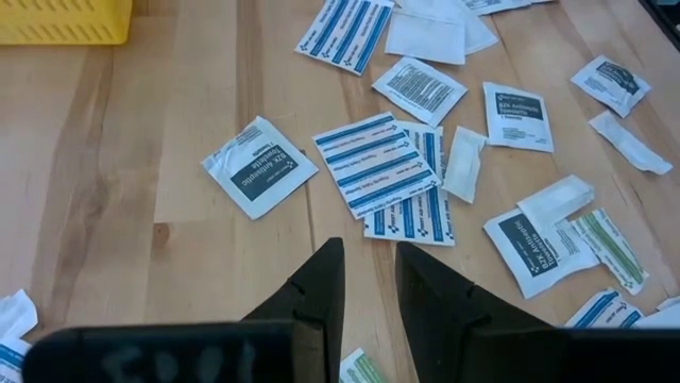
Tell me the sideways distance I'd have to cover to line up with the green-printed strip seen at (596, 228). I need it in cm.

right by 15.2cm

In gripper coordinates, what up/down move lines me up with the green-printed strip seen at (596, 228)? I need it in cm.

down by 3.9cm

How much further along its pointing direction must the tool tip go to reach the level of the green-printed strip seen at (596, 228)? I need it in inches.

roughly 4.0in

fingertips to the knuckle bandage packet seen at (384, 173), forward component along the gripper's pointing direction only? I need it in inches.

roughly 4.4in

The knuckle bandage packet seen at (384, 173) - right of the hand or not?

yes

